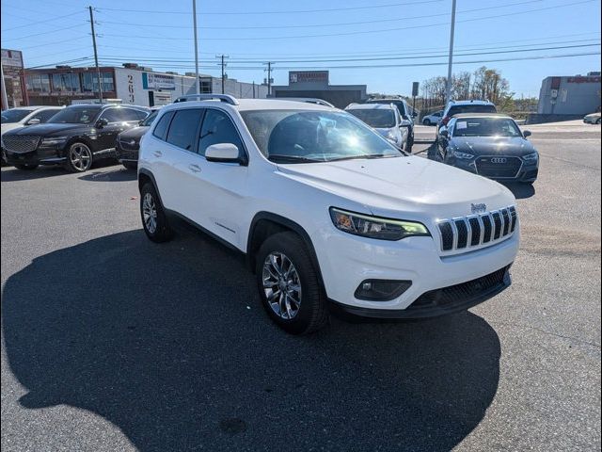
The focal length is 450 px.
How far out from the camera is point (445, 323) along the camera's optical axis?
367 cm

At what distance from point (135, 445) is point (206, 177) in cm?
263

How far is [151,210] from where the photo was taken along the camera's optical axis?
5801mm

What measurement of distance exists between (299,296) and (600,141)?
7.34 feet

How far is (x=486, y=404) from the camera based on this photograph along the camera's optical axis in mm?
2654

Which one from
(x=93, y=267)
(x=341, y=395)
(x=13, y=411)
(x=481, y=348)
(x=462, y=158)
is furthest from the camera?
(x=462, y=158)

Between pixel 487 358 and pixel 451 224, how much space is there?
1047 millimetres

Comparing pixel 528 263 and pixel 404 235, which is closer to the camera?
pixel 404 235

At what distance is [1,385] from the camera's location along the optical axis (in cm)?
239

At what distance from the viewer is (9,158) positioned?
412 inches

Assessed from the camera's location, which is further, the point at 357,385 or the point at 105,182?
the point at 105,182

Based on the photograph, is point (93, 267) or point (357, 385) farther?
point (93, 267)

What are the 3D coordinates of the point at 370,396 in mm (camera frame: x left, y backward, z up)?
(-430, -2770, -1061)

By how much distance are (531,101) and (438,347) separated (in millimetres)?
1807

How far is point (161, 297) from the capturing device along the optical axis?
4188mm

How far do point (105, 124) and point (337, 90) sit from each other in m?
42.4

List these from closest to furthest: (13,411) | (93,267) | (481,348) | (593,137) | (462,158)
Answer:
(593,137) < (13,411) < (481,348) < (93,267) < (462,158)

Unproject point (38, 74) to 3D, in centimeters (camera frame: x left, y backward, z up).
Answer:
(3704, -6278, 2127)

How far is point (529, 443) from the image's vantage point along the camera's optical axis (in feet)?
7.50

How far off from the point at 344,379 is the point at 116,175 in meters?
10.3

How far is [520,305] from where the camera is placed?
3943 mm

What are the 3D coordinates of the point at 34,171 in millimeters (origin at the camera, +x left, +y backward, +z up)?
(6910, -11547, 1401)

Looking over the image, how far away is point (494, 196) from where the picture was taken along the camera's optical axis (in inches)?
129
